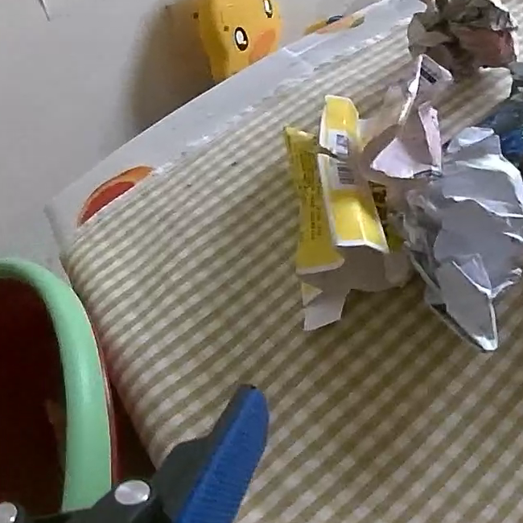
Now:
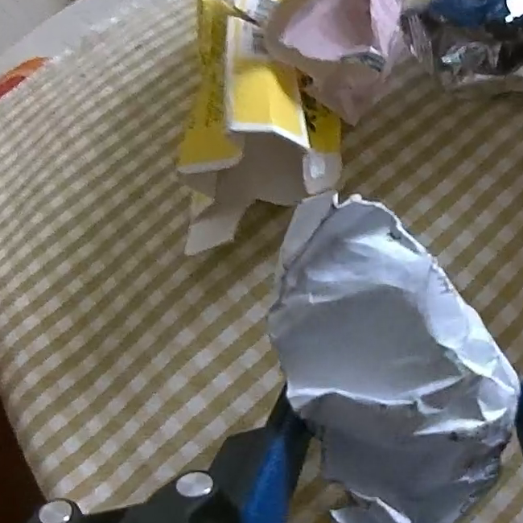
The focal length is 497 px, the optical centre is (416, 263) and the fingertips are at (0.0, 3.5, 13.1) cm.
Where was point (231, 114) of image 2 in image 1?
[334, 233]
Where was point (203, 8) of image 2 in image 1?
[289, 140]
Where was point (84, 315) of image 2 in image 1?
[219, 373]
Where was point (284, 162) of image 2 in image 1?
[372, 263]
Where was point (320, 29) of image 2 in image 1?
[394, 155]
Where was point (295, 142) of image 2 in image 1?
[380, 250]
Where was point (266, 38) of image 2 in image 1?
[353, 173]
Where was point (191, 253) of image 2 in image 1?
[309, 329]
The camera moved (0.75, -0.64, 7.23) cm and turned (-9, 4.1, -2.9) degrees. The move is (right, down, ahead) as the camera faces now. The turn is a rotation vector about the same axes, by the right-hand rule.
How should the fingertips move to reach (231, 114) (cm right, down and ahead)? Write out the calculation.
Match in image 1: (334, 233)
Lens distortion: too large to triangulate
Depth by eye ≈ 13.6 cm
Right of the camera ≈ -5.5 cm
Down from the camera ≈ -4.4 cm
From the fingertips = (right, down, depth) − fingertips = (-5.5, -4.4, 13.6) − (0.0, 3.5, 13.1) = (-5.5, -7.9, 0.5) cm
Is that point where the fingertips would close? no
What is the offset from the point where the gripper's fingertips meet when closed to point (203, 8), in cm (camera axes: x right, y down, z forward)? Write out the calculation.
Match in image 1: (289, 140)
Lens distortion: too large to triangulate
Depth by eye ≈ 18.1 cm
Right of the camera ≈ -9.3 cm
Down from the camera ≈ -11.1 cm
From the fingertips = (right, down, depth) − fingertips = (-9.3, -11.1, 18.1) − (0.0, 3.5, 13.1) = (-9.3, -14.6, 5.0) cm
Is that point where the fingertips would close? no
